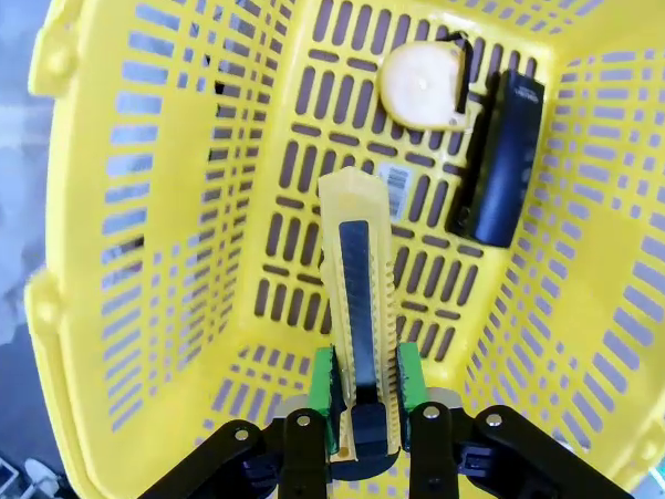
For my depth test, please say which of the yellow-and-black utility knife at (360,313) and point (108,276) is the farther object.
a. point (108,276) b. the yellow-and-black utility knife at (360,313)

a

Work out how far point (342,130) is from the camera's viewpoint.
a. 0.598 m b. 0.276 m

b

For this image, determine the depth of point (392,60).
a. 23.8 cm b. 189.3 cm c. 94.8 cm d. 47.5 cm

a

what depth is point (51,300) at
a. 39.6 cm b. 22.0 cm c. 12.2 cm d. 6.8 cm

c

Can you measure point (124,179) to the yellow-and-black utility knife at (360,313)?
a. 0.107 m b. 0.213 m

a

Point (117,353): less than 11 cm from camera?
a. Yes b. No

b

